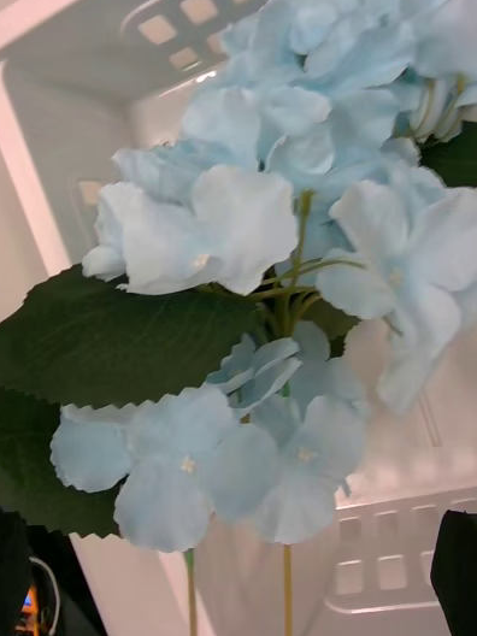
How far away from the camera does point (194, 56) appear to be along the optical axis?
0.277 meters

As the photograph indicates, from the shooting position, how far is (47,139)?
24.4 centimetres

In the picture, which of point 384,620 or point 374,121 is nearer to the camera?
point 374,121

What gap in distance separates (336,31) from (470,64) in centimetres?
6.6

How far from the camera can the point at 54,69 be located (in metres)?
0.245

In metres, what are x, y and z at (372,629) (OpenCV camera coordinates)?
(0.069, 0.161, 0.252)

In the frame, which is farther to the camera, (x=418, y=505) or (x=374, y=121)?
(x=418, y=505)

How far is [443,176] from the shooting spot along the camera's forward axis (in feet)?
0.754

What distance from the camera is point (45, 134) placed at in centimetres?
24.3

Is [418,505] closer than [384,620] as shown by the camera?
No

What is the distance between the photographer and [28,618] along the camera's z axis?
121.3cm

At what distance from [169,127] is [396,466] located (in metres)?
0.277

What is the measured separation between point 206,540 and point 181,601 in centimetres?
3.3

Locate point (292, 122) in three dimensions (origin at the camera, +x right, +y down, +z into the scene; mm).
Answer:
(18, -68, 160)

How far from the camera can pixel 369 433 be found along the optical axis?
1.061 feet

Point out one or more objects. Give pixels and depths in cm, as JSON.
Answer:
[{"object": "box", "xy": [81, 41], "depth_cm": 23.3}]

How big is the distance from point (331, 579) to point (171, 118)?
1.012 ft

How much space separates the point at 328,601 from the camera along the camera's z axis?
27.6cm
